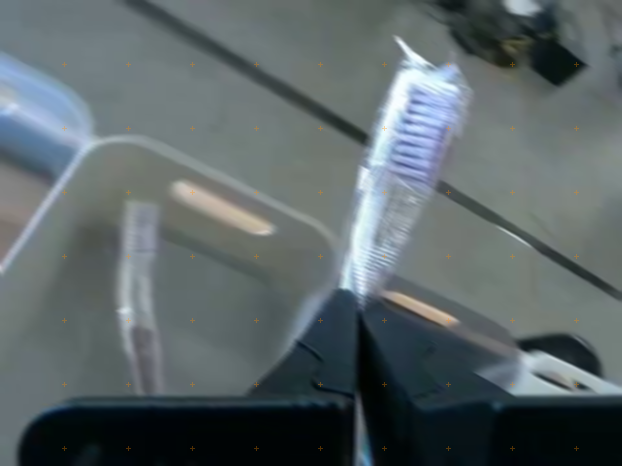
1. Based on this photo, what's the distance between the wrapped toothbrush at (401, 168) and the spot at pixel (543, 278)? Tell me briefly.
Just about 2.04 m.
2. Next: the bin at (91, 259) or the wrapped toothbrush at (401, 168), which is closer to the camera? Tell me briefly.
That's the wrapped toothbrush.
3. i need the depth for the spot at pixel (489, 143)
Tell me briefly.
The spot at pixel (489, 143) sits about 2.11 m away.
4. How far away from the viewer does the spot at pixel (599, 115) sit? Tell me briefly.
About 2.93 m from the camera.
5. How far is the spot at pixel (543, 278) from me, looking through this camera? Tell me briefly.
Around 1.87 m.
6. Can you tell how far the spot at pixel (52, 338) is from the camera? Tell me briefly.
Close to 0.21 m.
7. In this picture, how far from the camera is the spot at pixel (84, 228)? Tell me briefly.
Its depth is about 0.24 m.
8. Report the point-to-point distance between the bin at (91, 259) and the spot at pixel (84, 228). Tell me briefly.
They're about 0.02 m apart.
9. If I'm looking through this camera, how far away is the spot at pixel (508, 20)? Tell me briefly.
Roughly 2.61 m from the viewpoint.
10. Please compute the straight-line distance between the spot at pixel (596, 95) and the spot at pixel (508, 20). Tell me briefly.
1.02 m
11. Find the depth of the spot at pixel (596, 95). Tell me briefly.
Roughly 3.05 m.
